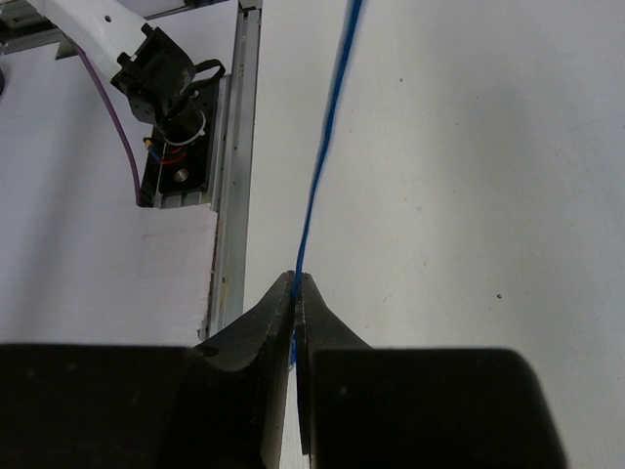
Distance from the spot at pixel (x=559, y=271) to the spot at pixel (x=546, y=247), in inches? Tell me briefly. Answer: Looks like 1.0 in.
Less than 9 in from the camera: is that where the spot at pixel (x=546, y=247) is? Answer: no
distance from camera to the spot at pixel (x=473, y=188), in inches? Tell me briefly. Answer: Its depth is about 16.7 in.
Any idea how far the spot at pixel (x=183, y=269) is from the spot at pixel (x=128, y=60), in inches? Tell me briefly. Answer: Best guess: 9.5 in.
